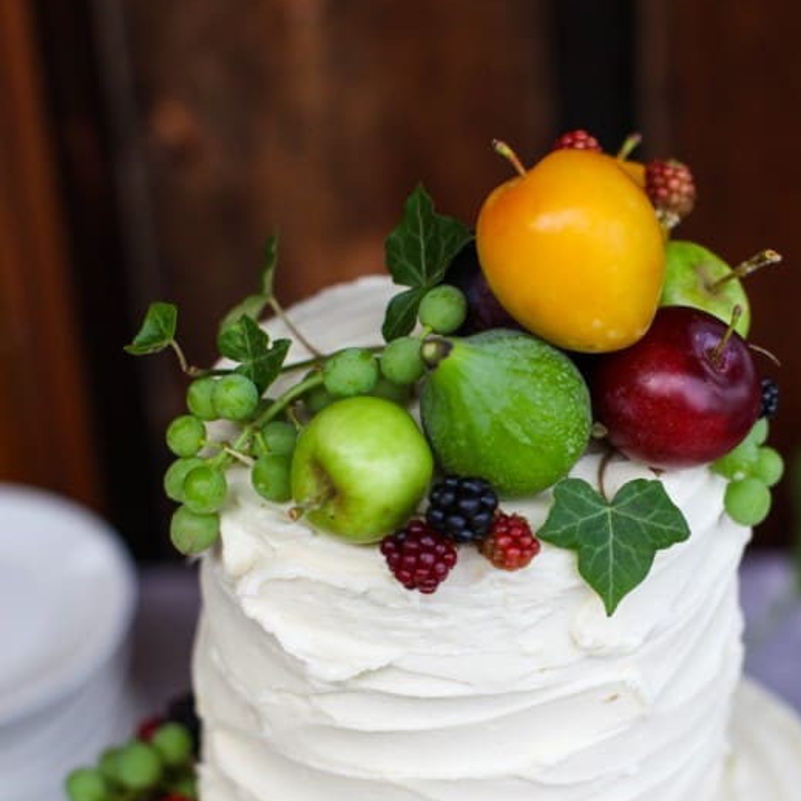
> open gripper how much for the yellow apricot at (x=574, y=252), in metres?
about 0.052 m
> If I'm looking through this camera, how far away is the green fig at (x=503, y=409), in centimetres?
about 69.1 cm
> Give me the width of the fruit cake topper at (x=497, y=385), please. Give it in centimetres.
about 15.7 cm
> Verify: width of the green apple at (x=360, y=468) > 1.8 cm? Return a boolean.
true
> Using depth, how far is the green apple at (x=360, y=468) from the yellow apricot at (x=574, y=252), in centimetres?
about 7.9 cm
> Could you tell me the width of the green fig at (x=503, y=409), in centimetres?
about 4.9 cm
